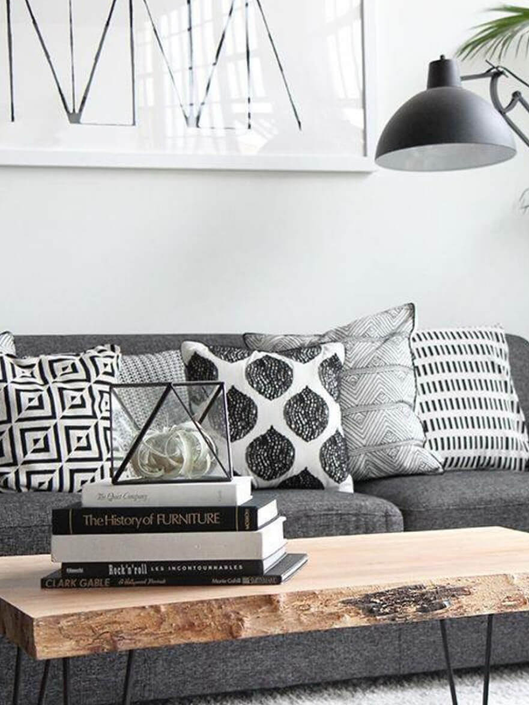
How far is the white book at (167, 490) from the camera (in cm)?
153.4
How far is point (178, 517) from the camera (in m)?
1.52
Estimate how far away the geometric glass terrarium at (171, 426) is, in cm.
159.3
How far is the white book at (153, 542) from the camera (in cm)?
151.3
